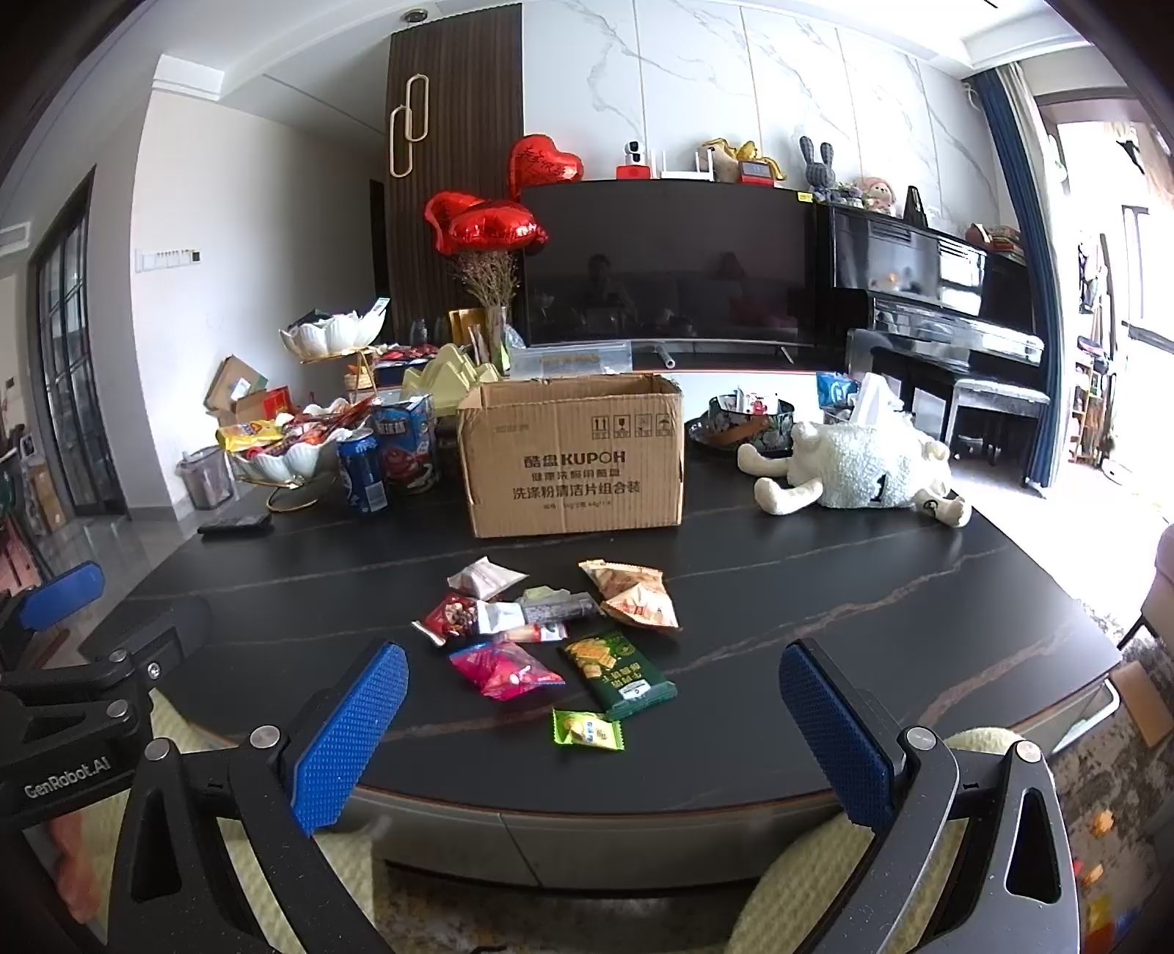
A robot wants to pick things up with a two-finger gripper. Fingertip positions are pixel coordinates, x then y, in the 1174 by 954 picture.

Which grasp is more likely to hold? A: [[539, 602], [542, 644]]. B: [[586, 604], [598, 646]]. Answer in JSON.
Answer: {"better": "A", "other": "finger_hits_object"}

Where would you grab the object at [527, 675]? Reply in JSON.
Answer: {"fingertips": [[472, 715], [547, 659]]}

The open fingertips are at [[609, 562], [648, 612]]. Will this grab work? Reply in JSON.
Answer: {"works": false, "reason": "finger_hits_object"}

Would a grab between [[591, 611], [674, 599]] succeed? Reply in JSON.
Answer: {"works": true}

